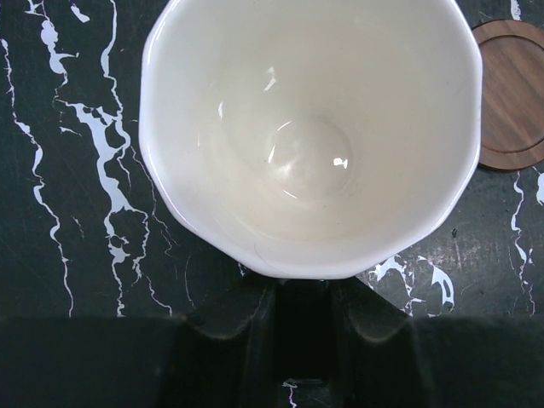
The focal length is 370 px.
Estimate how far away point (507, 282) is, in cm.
22.9
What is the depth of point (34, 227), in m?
0.200
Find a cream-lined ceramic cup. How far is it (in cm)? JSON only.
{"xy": [311, 95], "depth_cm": 12.6}
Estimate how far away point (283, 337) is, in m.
0.106
